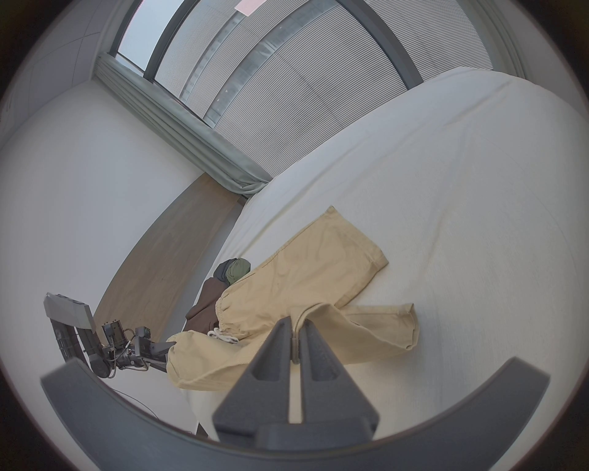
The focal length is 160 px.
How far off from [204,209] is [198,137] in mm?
577

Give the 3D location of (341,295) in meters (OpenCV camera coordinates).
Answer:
(0.075, 0.093, 0.237)

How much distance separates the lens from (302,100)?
3.034 feet

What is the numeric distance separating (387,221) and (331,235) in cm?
12.7

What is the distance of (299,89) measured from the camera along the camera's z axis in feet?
2.853

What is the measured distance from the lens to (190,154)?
3.608 feet

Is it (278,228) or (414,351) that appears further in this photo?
(278,228)

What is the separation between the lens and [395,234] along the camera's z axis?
0.247 meters

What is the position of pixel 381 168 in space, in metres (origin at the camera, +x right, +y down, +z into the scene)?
(0.236, -0.183, 0.377)

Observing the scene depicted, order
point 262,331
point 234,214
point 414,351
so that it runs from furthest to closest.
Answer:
1. point 234,214
2. point 262,331
3. point 414,351

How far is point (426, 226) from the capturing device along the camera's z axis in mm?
210

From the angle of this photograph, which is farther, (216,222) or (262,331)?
(216,222)

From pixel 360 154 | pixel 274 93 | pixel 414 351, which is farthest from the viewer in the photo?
pixel 274 93

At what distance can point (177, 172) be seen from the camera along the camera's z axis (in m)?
1.083

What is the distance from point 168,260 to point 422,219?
1.166 metres

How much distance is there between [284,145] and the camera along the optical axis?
118.6 centimetres

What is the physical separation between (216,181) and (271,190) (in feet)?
1.976

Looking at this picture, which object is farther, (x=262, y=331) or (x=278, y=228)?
(x=278, y=228)

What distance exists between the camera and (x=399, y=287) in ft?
0.633

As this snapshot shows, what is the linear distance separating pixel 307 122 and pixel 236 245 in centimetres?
101.4

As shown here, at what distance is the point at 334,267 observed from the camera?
28.8 cm

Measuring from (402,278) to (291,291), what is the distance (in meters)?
0.204

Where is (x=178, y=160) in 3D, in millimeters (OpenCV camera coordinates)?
(-1014, -664, 1123)
